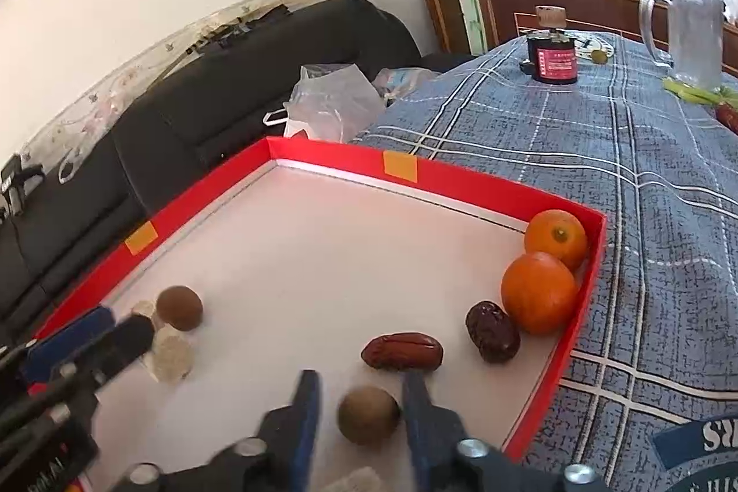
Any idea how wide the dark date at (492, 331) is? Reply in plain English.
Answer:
Looks like 1.7 centimetres.
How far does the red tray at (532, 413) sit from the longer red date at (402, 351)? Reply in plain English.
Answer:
I'd say 5.3 centimetres.
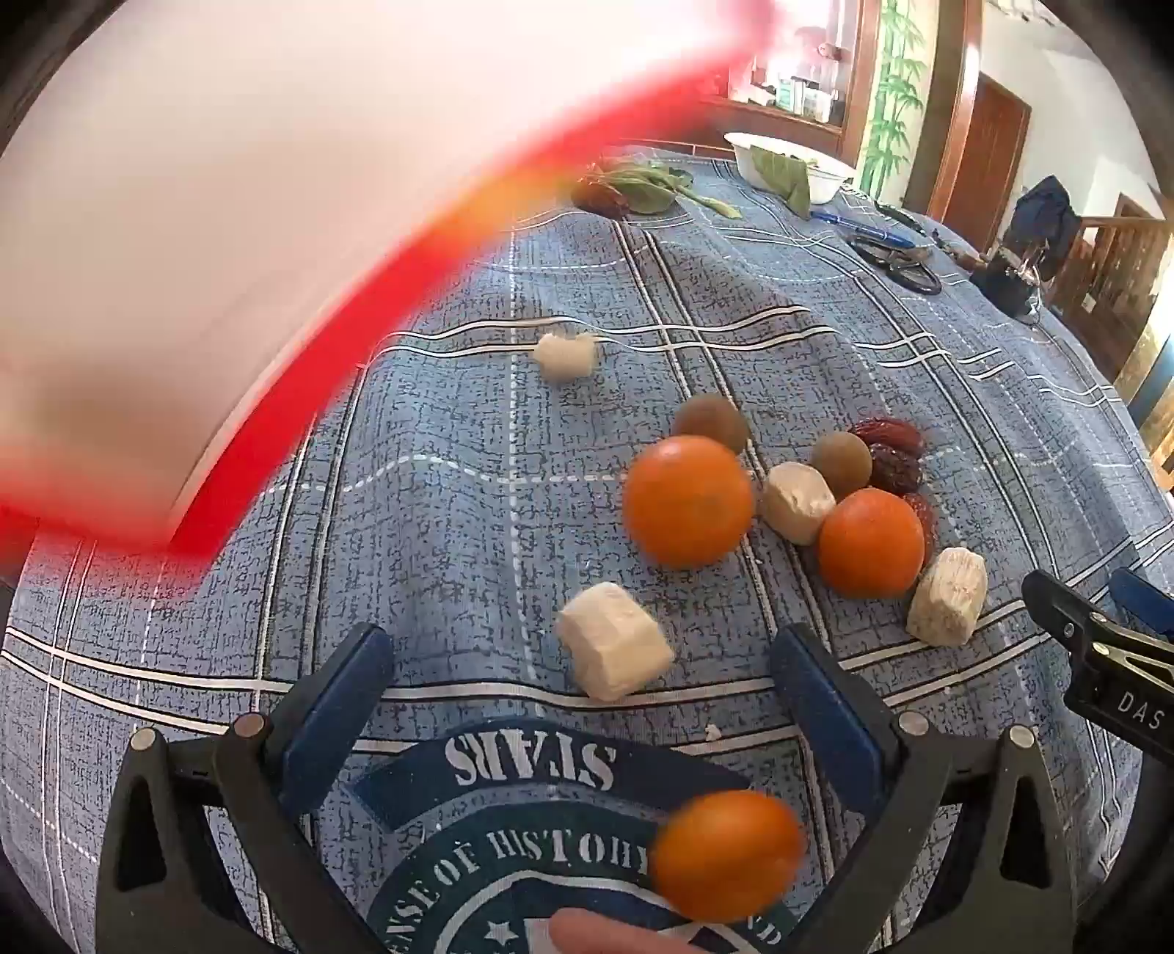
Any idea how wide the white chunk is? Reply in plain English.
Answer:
Looks like 2.0 centimetres.
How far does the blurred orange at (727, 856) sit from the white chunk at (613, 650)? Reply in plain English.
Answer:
I'd say 4.9 centimetres.
